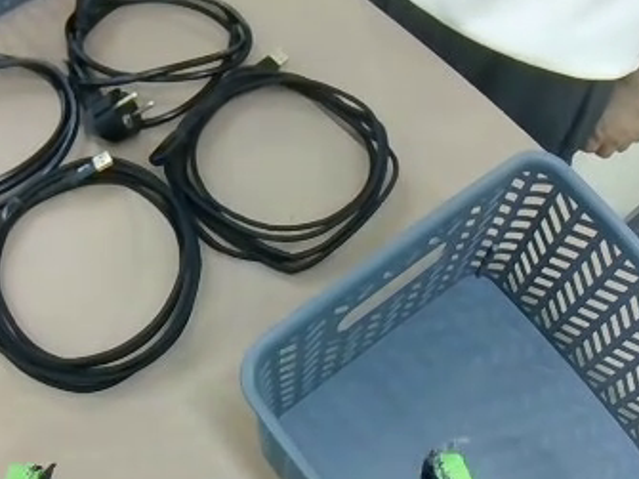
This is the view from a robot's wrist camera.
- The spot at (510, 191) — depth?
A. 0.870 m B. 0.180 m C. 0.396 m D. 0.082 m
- C
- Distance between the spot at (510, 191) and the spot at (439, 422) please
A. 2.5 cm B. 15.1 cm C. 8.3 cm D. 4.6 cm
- B
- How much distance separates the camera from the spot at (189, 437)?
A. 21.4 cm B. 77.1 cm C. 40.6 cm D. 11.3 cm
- C
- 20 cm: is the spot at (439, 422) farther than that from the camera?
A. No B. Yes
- B
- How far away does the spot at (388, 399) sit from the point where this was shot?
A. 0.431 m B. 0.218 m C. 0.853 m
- A
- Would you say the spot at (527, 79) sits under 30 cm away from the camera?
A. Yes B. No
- B
